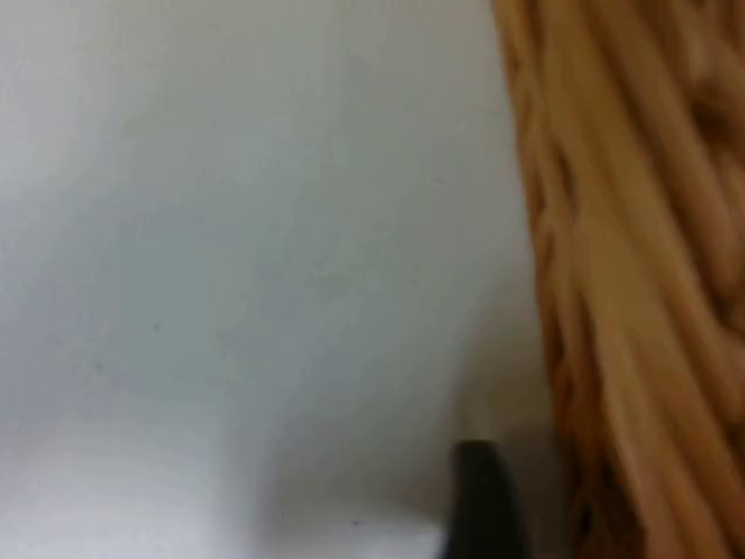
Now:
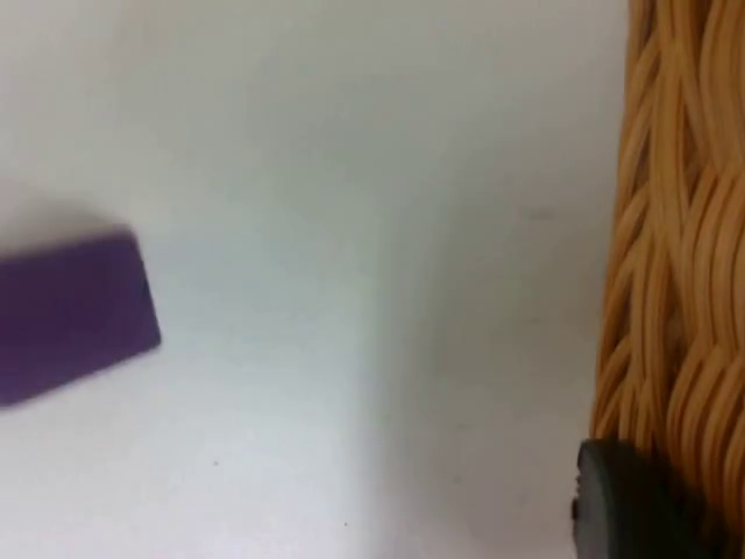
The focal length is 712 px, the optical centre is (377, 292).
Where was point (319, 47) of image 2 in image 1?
out of view
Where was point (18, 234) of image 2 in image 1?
out of view
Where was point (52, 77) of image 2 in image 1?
out of view
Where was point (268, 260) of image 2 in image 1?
[188, 251]
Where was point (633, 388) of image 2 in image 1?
moved
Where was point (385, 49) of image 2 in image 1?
out of view
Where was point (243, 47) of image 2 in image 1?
out of view
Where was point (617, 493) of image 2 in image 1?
on the gripper
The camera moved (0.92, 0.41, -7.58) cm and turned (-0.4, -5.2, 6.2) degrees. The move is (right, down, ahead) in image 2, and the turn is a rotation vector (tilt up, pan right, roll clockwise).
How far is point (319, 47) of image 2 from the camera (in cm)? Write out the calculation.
Match in image 1: out of view, so can't triangulate
Depth by eye ~ 17.7 cm
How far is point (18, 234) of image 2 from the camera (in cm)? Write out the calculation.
Match in image 1: out of view, so can't triangulate
Depth by eye ~ 16.8 cm
